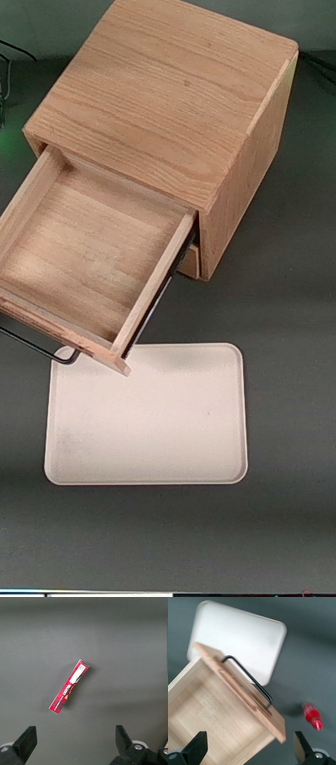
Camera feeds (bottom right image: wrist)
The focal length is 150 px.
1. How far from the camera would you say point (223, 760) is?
Approx. 38.3 cm
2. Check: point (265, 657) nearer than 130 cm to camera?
Yes
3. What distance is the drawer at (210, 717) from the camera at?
Approx. 38.0 cm
